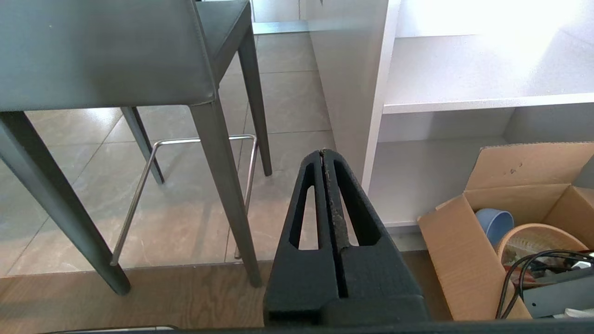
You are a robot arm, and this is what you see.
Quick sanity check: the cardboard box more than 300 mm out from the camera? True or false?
true
